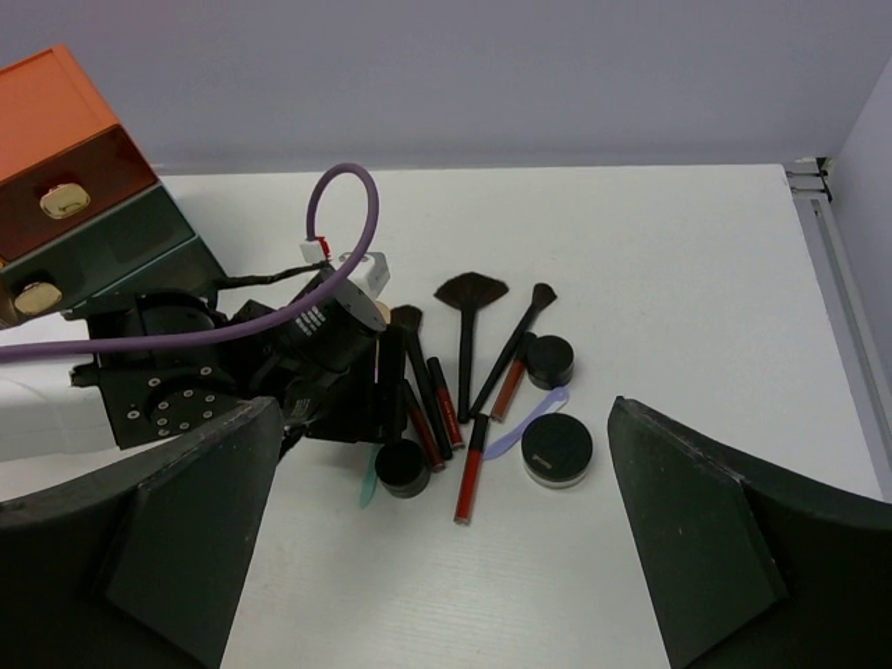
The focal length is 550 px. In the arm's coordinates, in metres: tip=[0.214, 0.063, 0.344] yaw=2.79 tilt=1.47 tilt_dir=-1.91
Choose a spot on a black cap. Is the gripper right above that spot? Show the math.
Black cap: at (555, 445)
Where the gripper would land: (509, 612)
Error right in the image ~ 0.049 m
Error up in the image ~ 0.128 m
Image right, in the arm's axes = (cos(yaw), sin(yaw)) = (cos(2.79), sin(2.79)) = (-0.939, 0.344)
Image up, in the arm's axes = (-sin(yaw), cos(yaw)) = (-0.344, -0.939)
Move = error right * image right + error up * image up = 0.049 * (-0.939, 0.344) + 0.128 * (-0.344, -0.939) = (-0.090, -0.103) m
Goal = tip + move = (0.214, 0.063) + (-0.090, -0.103) = (0.124, -0.040) m
Distance to move = sqrt((-0.090)**2 + (-0.103)**2) = 0.137 m
Lined up (within 0.02 m)? 0.137 >= 0.02, so no
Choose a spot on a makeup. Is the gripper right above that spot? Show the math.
Makeup: at (481, 424)
Where the gripper would land: (509, 612)
Error right in the image ~ -0.016 m
Error up in the image ~ 0.162 m
Image right, in the arm's axes = (cos(yaw), sin(yaw)) = (cos(2.79), sin(2.79)) = (-0.939, 0.344)
Image up, in the arm's axes = (-sin(yaw), cos(yaw)) = (-0.344, -0.939)
Move = error right * image right + error up * image up = -0.016 * (-0.939, 0.344) + 0.162 * (-0.344, -0.939) = (-0.041, -0.158) m
Goal = tip + move = (0.214, 0.063) + (-0.041, -0.158) = (0.173, -0.095) m
Distance to move = sqrt((-0.041)**2 + (-0.158)**2) = 0.163 m
Lined up (within 0.02 m)? 0.163 >= 0.02, so no
